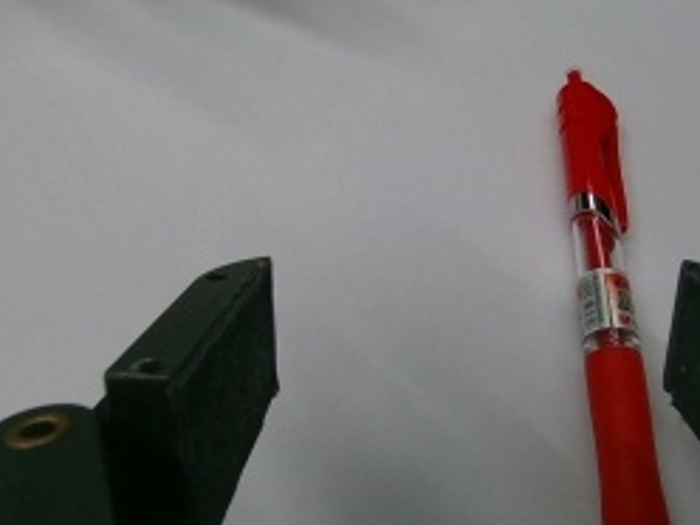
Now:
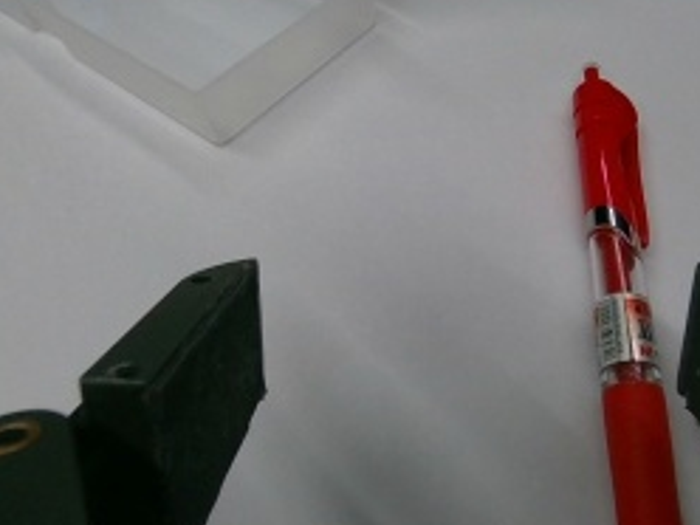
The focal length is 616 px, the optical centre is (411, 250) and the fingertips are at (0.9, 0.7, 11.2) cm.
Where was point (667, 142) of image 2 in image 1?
[646, 140]
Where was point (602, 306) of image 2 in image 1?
[584, 281]
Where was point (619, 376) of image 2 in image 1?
[600, 343]
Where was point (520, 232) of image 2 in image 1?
[508, 220]
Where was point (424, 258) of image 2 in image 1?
[418, 244]
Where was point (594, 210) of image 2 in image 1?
[576, 197]
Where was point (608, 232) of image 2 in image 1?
[589, 215]
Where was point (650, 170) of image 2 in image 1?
[630, 165]
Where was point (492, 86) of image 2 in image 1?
[481, 88]
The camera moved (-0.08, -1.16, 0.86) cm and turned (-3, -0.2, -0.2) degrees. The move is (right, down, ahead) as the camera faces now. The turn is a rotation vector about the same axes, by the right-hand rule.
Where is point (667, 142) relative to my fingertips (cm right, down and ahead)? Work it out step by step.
Same point in image 1: (646, 140)
Lens distortion: small
Without the rotation = (646, 140) rotated by (3, 0.2, 0.2) degrees = (651, 107)
Parallax in y = 107 - 142 = -35 px
Pixels from centre = 107 - 250 = -143 px
Depth = (focal length * move down - pixels from centre * move ahead) / parallax = (616 * (-1.16) - (-143) * 0.86) / (-35) = (-714.56 - (-122.98)) / (-35) = -591.58 / (-35) = 16.9 cm
Right of the camera = (x - centre x) * depth / focal length = (667 - 411) * 16.9 / 616 = 7.0 cm
Down from the camera = (y - centre y) * depth / focal length = (142 - 250) * 16.9 / 616 = -3.0 cm
Offset = (right, down, depth) - fingertips = (7.0, -3.0, 16.9) - (0.9, 0.7, 11.2) = (6.1, -3.7, 5.7) cm
Between the fingers? no
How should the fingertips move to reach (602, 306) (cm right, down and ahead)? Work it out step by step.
Same point in image 1: (584, 281)
Lens distortion: small
Without the rotation = (584, 281) rotated by (3, 0.2, 0.2) degrees = (586, 249)
Parallax in y = 249 - 306 = -57 px
Pixels from centre = 249 - 250 = -1 px
Depth = (focal length * move down - pixels from centre * move ahead) / parallax = (616 * (-1.16) - (-1) * 0.86) / (-57) = (-714.56 - (-0.86)) / (-57) = -713.7 / (-57) = 12.5 cm
Right of the camera = (x - centre x) * depth / focal length = (602 - 411) * 12.5 / 616 = 3.9 cm
Down from the camera = (y - centre y) * depth / focal length = (306 - 250) * 12.5 / 616 = 1.1 cm
Offset = (right, down, depth) - fingertips = (3.9, 1.1, 12.5) - (0.9, 0.7, 11.2) = (3.0, 0.4, 1.3) cm
Between the fingers? maybe
